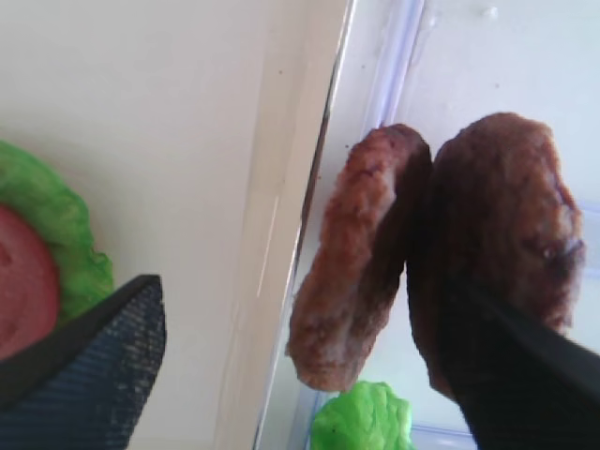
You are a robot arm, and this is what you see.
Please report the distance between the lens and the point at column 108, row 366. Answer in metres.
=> 0.09
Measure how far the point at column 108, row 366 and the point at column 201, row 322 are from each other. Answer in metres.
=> 0.12
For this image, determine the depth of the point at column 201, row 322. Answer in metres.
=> 0.21
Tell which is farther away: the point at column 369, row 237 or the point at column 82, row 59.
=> point at column 82, row 59
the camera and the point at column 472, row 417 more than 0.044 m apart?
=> yep
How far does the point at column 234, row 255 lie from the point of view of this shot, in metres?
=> 0.20
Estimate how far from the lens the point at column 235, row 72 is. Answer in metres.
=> 0.18
